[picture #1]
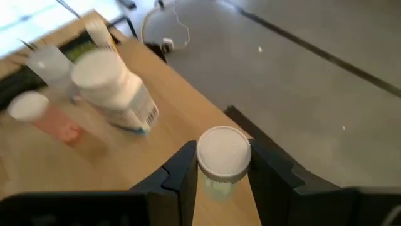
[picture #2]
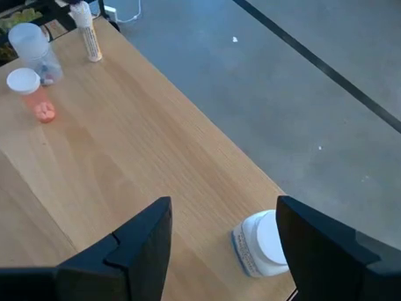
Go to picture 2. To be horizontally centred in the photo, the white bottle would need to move right.
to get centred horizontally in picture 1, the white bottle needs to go right.
